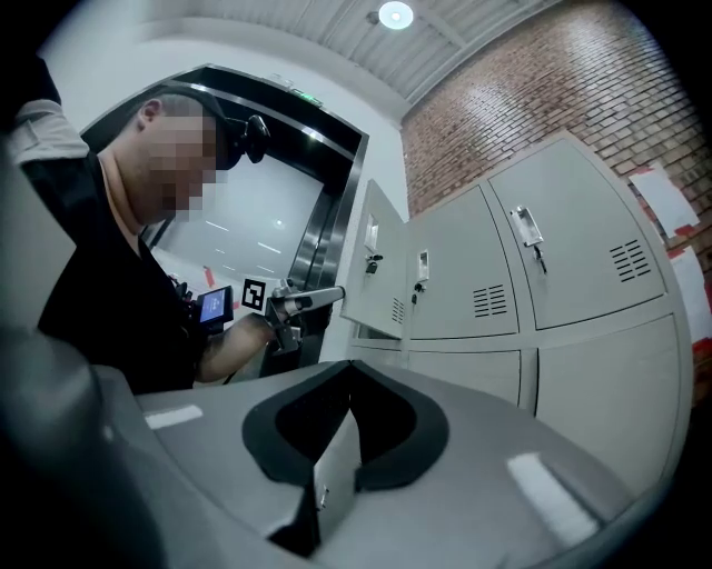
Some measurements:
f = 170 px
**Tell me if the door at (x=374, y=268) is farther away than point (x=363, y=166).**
No

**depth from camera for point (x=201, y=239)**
25.1 inches

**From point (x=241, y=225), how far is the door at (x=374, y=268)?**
31.8 inches

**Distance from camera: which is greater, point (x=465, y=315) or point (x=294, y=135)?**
Point (x=294, y=135)

